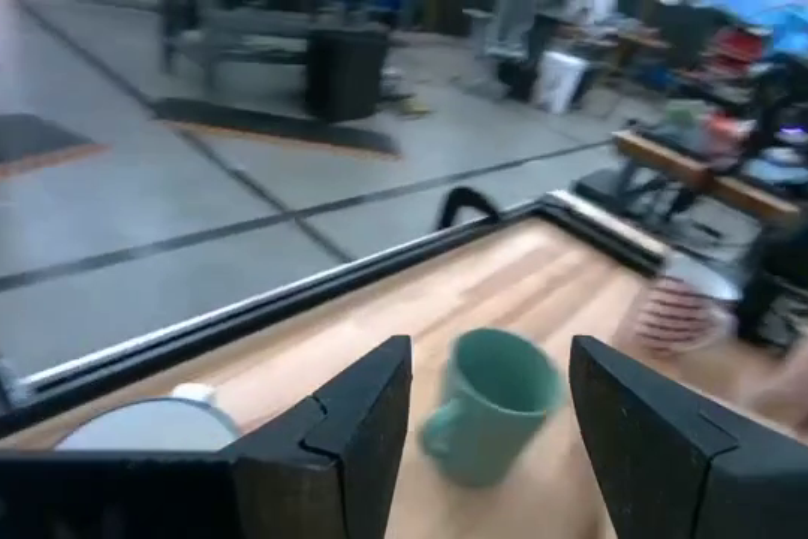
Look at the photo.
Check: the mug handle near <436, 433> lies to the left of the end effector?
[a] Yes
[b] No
a

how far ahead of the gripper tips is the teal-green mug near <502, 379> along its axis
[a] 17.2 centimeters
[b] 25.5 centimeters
b

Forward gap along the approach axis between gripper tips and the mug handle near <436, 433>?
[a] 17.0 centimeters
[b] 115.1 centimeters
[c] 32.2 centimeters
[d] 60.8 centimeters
a

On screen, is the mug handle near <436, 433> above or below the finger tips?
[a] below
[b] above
a

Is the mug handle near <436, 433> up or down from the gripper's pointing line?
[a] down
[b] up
a

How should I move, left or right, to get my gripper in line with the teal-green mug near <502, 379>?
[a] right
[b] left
a

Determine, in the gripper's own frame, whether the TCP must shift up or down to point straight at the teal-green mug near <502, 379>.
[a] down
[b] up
a

